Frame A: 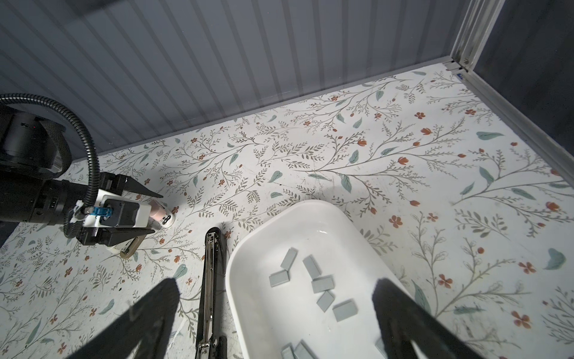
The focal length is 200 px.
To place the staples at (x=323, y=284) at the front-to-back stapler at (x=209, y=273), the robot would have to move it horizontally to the left in the image.
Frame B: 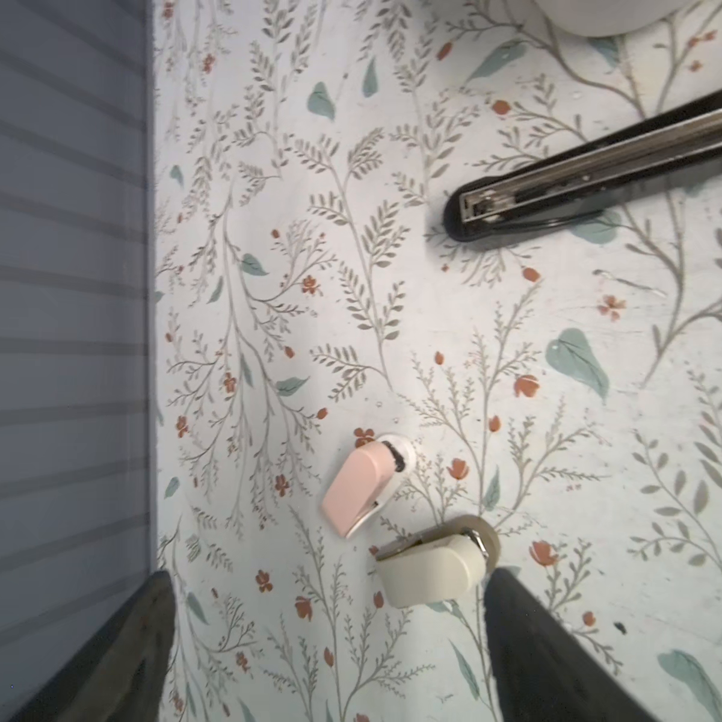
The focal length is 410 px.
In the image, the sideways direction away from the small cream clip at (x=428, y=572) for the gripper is left.
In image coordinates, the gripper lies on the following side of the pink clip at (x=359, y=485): left.
